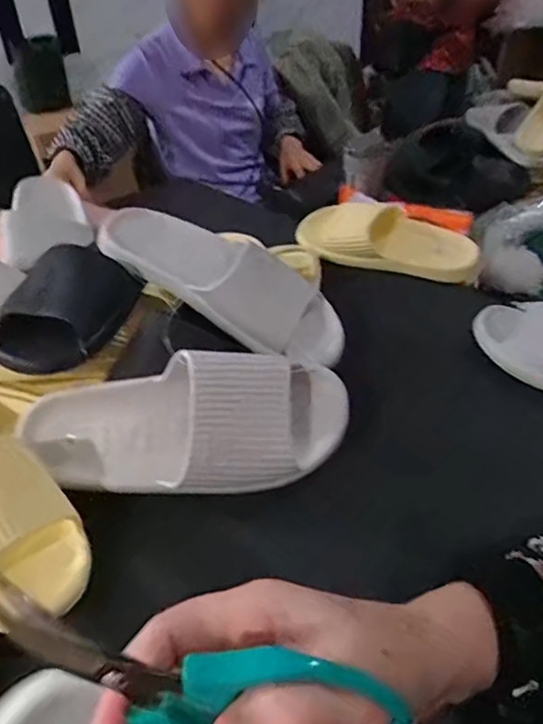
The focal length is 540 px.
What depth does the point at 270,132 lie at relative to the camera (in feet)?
4.840

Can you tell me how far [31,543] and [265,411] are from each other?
0.629 feet

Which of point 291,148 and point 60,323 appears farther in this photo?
point 291,148

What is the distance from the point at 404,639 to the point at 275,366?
0.274 m

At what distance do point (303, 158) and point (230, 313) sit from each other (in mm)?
963

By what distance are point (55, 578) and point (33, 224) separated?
0.507m

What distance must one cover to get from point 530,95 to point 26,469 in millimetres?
1547

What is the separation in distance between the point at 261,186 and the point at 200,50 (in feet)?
1.105

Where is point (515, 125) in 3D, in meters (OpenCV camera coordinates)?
(0.628, -0.607, 1.383)

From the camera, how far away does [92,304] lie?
49.9 centimetres

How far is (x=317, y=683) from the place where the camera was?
0.563 feet

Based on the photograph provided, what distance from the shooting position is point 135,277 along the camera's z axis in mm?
564

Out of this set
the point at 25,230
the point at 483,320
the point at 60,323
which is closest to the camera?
the point at 60,323

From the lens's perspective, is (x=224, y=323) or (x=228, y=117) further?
(x=228, y=117)

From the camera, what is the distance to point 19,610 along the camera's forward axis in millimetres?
346

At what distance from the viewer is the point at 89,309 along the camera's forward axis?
495 mm

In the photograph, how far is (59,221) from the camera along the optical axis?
2.404 feet

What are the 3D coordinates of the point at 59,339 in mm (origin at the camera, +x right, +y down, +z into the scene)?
(-190, -21, 486)

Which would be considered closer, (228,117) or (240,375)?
(240,375)

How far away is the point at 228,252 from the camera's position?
565 mm

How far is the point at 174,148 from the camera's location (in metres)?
1.329

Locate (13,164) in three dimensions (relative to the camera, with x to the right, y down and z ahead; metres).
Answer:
(-0.645, -0.494, 1.356)

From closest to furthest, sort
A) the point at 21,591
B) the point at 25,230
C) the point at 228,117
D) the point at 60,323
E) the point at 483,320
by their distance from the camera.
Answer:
the point at 21,591 → the point at 60,323 → the point at 483,320 → the point at 25,230 → the point at 228,117
